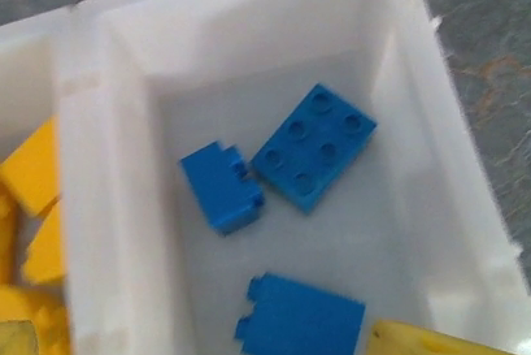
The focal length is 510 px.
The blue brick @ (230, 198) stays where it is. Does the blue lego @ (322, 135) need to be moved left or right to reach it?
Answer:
left
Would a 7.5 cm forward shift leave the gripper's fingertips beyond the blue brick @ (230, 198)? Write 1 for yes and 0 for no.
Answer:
0
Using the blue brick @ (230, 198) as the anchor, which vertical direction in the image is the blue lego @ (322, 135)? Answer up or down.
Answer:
up
